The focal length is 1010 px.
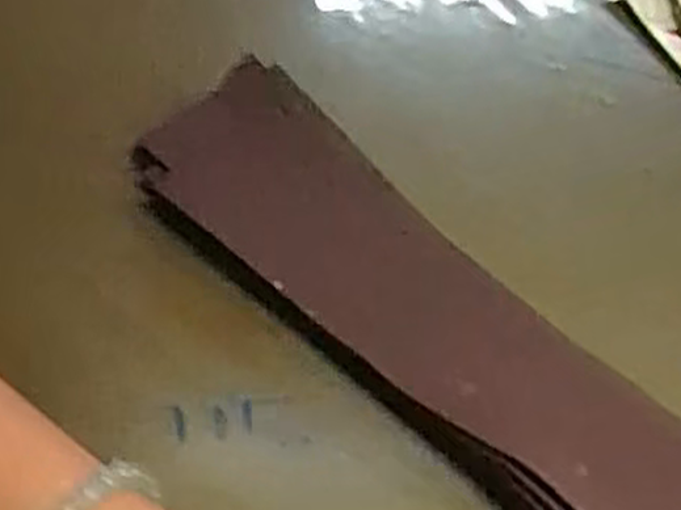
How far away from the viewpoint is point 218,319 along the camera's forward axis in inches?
18.10

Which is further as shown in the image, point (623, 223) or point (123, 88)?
point (123, 88)

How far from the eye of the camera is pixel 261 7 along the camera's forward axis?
30.66 inches

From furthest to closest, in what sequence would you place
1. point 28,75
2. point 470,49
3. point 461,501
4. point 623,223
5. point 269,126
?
point 28,75 > point 470,49 > point 623,223 > point 269,126 > point 461,501

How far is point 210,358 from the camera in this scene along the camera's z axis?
1.457ft

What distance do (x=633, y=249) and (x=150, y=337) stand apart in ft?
0.856

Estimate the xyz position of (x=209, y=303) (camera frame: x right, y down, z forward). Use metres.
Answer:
(-0.061, 0.022, 0.463)

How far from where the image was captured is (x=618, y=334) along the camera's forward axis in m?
0.516

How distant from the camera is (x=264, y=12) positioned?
782 mm

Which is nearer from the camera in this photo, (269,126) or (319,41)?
(269,126)

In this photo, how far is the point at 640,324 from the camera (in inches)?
20.38

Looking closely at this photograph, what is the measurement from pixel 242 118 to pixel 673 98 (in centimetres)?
25.7

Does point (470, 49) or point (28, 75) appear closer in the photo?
point (470, 49)

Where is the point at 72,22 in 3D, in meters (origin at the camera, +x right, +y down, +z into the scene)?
(-0.213, -0.185, 0.792)

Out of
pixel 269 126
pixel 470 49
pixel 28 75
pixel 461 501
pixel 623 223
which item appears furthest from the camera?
pixel 28 75

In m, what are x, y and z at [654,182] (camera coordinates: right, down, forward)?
(0.169, -0.039, 0.570)

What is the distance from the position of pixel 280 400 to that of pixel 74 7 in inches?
18.13

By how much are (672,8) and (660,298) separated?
0.214 meters

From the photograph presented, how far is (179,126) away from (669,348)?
0.871ft

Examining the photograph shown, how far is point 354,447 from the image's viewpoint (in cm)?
42.7

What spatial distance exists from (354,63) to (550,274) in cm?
34.6

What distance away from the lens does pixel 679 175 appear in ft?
1.876

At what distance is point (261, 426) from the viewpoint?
43.0cm
